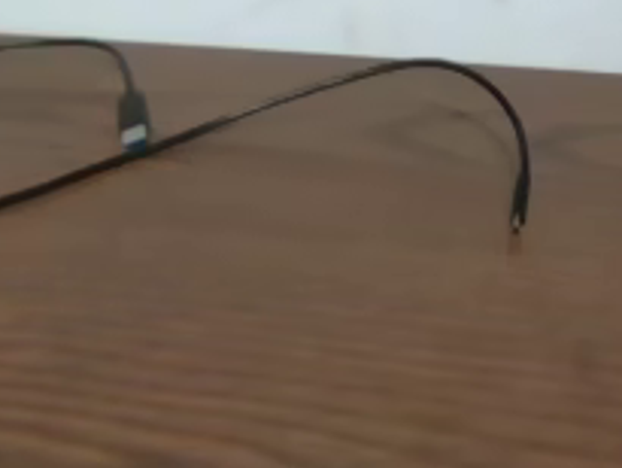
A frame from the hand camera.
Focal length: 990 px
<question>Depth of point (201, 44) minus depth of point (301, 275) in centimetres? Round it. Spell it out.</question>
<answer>Twenty centimetres.</answer>
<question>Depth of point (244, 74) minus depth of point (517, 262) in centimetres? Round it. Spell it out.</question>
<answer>Sixteen centimetres.</answer>
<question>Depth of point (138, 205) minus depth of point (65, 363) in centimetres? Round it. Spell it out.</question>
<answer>Nine centimetres.</answer>
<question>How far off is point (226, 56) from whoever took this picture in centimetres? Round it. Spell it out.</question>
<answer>Sixty-two centimetres.</answer>
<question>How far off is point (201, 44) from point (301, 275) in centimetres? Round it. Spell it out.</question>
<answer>Twenty-five centimetres.</answer>
